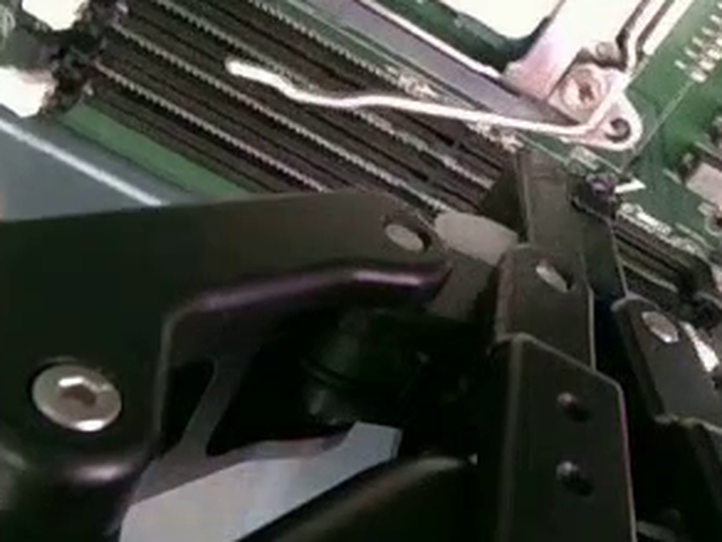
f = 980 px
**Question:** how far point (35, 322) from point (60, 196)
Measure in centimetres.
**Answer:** 13.8

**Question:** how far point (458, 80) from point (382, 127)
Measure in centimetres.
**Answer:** 1.9

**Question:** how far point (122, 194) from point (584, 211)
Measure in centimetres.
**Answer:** 10.9

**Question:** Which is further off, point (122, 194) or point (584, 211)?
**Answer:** point (122, 194)

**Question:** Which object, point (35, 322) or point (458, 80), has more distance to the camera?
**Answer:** point (458, 80)

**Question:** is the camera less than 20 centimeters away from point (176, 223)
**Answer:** yes

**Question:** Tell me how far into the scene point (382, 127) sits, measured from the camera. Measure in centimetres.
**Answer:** 20.4

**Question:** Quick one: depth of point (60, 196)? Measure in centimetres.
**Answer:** 20.9

